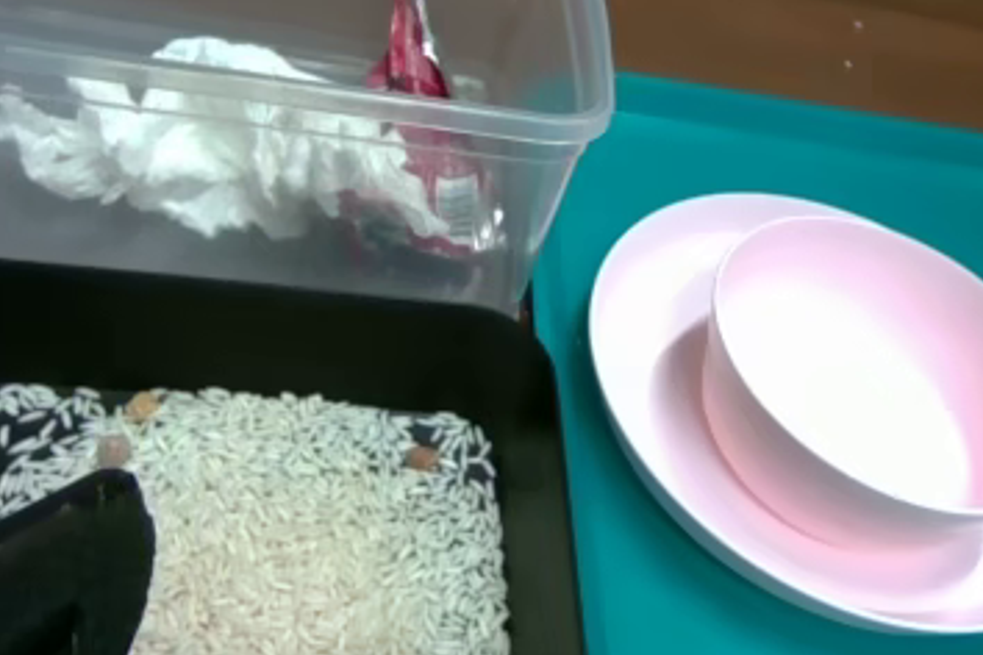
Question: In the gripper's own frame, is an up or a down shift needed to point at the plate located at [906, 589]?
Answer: down

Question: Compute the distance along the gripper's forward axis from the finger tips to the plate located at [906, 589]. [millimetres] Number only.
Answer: 122

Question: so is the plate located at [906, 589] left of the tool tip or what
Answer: No.

